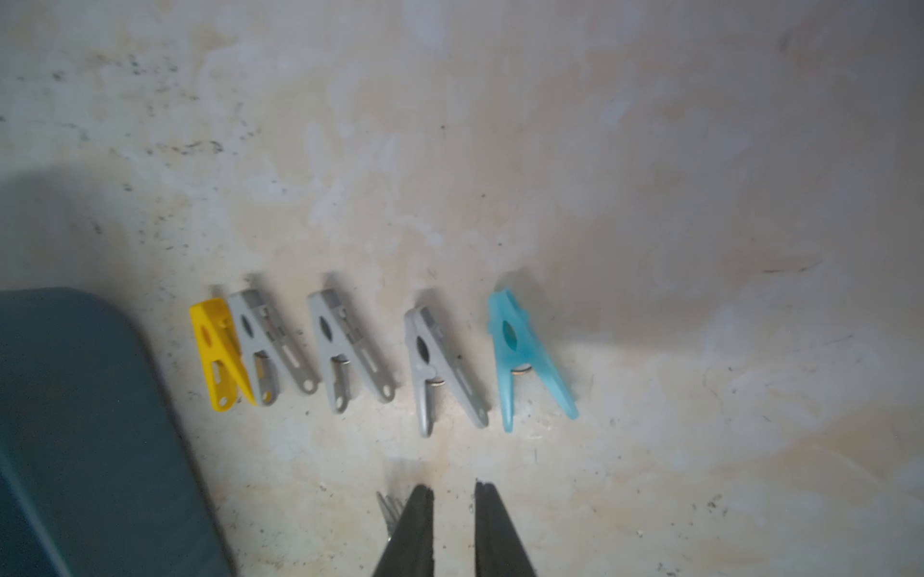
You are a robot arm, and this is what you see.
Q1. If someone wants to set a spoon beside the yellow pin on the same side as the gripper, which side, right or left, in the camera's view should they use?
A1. right

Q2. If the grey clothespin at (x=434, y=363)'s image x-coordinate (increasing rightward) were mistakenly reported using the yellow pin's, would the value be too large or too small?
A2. too small

